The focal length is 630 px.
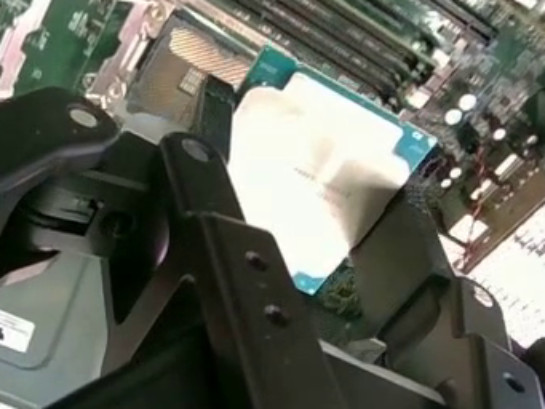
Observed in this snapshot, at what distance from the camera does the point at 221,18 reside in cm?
29.3

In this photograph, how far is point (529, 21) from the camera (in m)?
0.222

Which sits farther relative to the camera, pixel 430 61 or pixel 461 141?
pixel 461 141

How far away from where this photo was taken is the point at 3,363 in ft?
0.818

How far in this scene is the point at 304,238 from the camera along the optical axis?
6.13 inches

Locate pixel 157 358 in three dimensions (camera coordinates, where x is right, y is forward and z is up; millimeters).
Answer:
(-14, 76, -19)

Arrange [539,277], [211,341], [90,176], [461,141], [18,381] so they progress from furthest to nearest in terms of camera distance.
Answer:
[539,277], [461,141], [18,381], [90,176], [211,341]

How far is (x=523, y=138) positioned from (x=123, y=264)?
0.874ft

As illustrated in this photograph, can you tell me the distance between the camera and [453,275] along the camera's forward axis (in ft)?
0.420

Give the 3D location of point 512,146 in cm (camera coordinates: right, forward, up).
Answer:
(12.2, 32.6, 3.0)

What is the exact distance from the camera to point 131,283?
107 mm

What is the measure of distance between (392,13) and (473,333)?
0.703 feet

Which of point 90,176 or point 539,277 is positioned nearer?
point 90,176

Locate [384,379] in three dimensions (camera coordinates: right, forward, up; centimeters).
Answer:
(1.6, 9.2, -2.5)

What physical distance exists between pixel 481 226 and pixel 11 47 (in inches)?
9.36

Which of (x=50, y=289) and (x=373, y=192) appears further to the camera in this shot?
(x=50, y=289)

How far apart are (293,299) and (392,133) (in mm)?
69

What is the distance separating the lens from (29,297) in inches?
11.04

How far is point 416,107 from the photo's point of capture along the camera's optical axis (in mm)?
302

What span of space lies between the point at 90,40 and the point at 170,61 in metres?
0.040

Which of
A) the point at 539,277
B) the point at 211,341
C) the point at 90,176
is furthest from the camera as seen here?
the point at 539,277

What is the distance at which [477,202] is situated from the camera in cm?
31.9
